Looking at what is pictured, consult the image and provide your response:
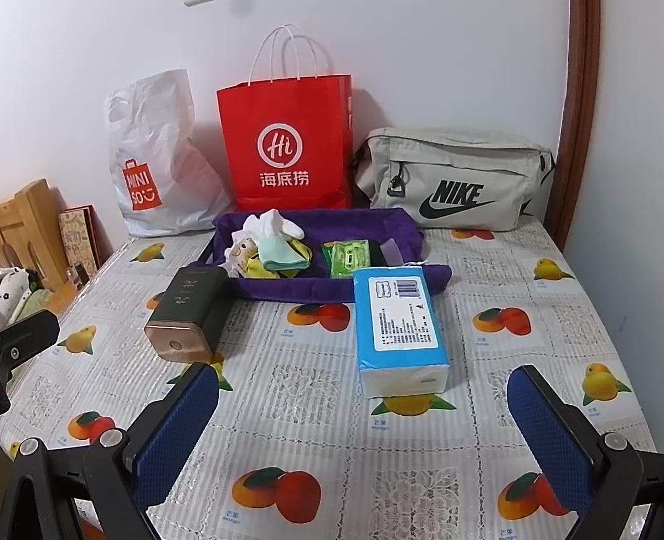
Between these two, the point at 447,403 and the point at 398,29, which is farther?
the point at 398,29

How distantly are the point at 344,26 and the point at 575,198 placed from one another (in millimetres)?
637

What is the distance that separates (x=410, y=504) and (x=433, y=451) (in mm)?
60

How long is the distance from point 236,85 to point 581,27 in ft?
2.470

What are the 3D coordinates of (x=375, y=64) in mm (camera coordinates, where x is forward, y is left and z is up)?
(591, -78, 412)

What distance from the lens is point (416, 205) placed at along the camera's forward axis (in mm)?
596

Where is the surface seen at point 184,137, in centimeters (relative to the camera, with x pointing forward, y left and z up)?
(56.0, 27.8, 24.2)

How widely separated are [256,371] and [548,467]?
35.8 centimetres

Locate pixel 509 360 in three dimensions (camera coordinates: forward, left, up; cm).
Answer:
(36.2, -21.2, -11.1)

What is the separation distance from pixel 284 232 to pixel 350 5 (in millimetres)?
470

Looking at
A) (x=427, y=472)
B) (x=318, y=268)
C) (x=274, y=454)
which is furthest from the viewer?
(x=318, y=268)

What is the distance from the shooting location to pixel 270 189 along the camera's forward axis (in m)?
0.641

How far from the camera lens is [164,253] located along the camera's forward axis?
24.13 inches

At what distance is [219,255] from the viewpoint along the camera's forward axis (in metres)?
0.572

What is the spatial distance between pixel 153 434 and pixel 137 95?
0.608 meters

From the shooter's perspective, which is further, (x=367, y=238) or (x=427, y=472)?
(x=367, y=238)

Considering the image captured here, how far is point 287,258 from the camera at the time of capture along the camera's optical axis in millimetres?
499

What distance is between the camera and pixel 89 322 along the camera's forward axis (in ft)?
1.518

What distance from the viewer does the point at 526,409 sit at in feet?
0.282

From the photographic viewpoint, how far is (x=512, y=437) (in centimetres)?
28.1

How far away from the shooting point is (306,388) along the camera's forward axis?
0.362 m

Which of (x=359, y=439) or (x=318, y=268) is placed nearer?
(x=359, y=439)

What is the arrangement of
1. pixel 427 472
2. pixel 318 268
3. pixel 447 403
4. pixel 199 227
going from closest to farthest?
pixel 427 472 < pixel 447 403 < pixel 318 268 < pixel 199 227
